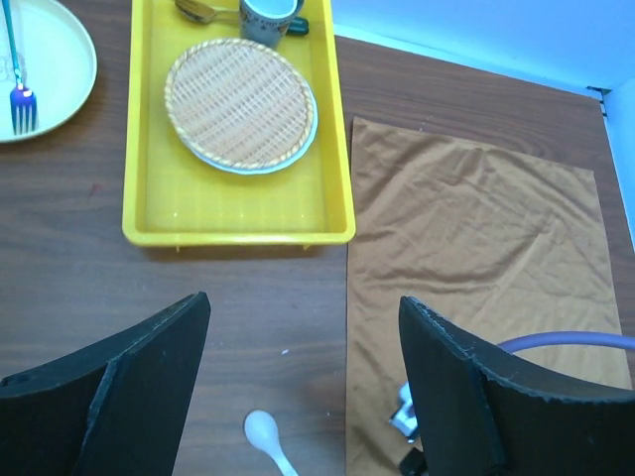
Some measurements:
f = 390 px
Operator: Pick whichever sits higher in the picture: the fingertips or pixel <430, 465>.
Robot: The fingertips.
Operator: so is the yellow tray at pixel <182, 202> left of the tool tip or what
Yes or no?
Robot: Yes.
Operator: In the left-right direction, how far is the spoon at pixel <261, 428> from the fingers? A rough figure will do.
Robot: 6 centimeters to the left.
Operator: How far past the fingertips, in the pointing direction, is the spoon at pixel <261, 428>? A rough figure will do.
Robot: About 5 centimeters.
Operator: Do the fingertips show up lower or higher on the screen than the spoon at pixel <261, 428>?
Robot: Higher.
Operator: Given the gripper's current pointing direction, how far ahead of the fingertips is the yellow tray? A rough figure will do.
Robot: About 26 centimeters.
